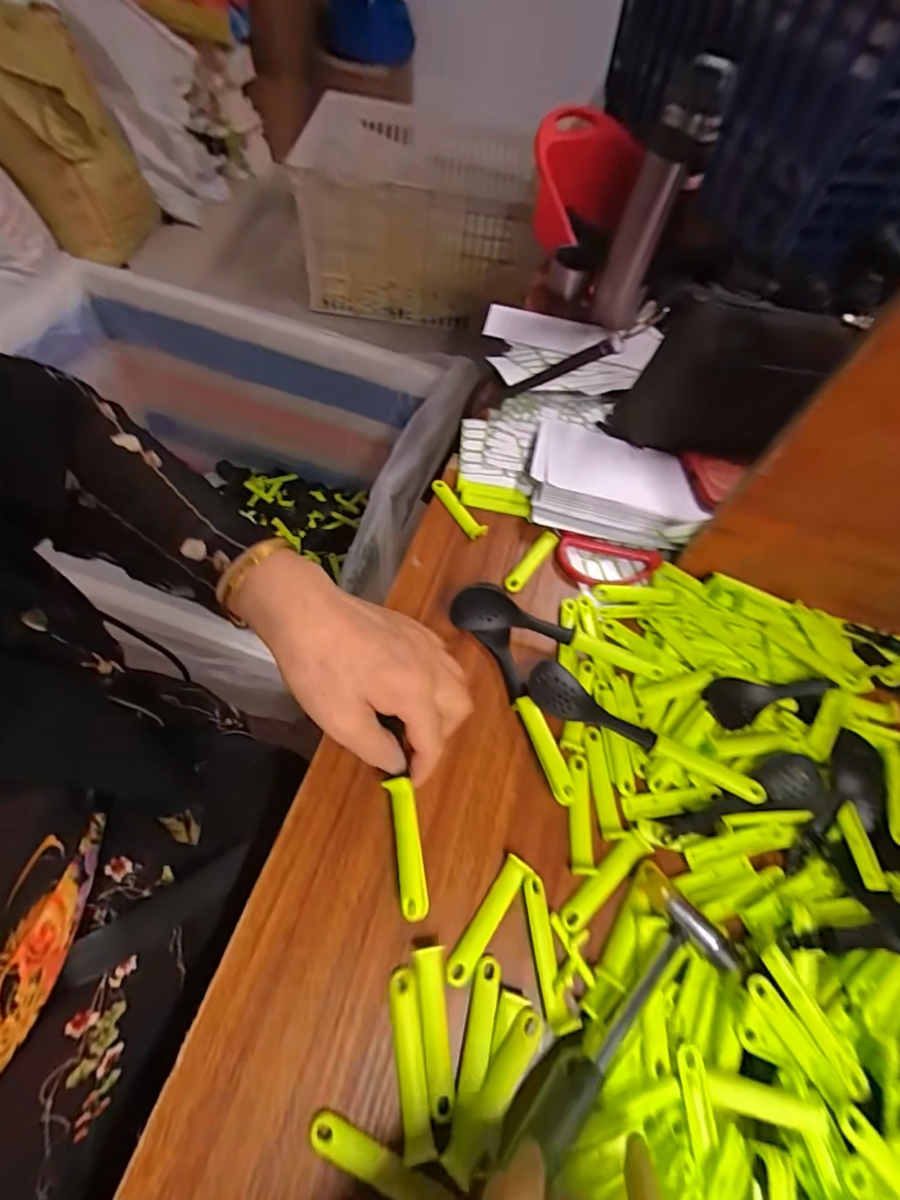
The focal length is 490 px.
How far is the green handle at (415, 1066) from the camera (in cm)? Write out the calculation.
Edge pixels: (397, 969), (420, 1164)
Actual size ≈ 10.5 cm
Size in the image = √((420 − 397)² + (1164 − 969)²) = 196 px
Depth = focal length × actual size ÷ size in the image = 490 × 10.5 ÷ 196 = 26.2 cm
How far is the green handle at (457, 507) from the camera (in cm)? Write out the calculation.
Edge pixels: (432, 482), (482, 536)
Actual size ≈ 6.9 cm
Size in the image = √((482 − 432)² + (536 − 482)²) = 74 px
Depth = focal length × actual size ÷ size in the image = 490 × 6.9 ÷ 74 = 45.7 cm
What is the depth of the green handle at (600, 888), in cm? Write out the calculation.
Edge pixels: (644, 835), (564, 927)
Actual size ≈ 7.9 cm
Size in the image = √((644 − 564)² + (927 − 835)²) = 122 px
Depth = focal length × actual size ÷ size in the image = 490 × 7.9 ÷ 122 = 31.7 cm
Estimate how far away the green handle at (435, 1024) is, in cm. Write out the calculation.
Edge pixels: (427, 946), (440, 1123)
Actual size ≈ 9.8 cm
Size in the image = √((440 − 427)² + (1123 − 946)²) = 177 px
Depth = focal length × actual size ÷ size in the image = 490 × 9.8 ÷ 177 = 27.1 cm
